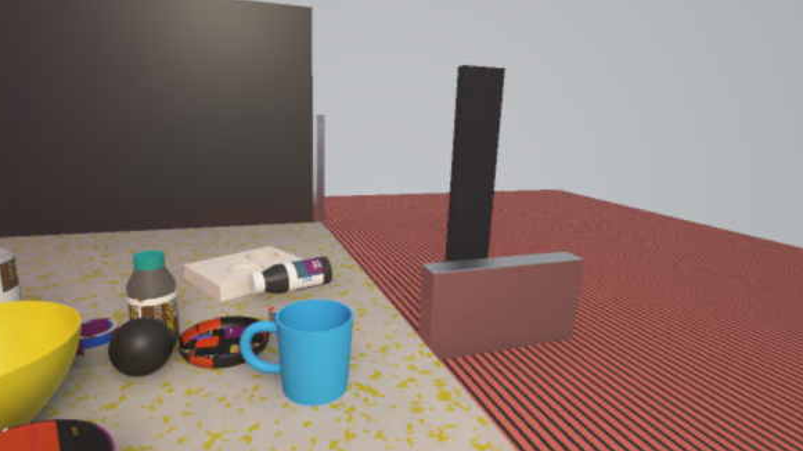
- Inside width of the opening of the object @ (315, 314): 7 centimetres
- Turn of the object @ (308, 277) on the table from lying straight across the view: 37°
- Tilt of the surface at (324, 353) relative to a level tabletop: 86°
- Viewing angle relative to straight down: 76°
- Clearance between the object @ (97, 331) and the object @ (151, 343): 2 centimetres
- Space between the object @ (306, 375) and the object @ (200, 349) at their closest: 3 centimetres
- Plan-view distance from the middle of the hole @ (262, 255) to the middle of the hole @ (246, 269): 7 centimetres
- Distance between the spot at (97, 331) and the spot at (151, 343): 11 centimetres
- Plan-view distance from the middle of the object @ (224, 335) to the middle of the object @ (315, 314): 13 centimetres
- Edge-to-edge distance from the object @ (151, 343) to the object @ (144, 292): 1 centimetre
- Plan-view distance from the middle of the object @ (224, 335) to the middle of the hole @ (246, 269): 19 centimetres
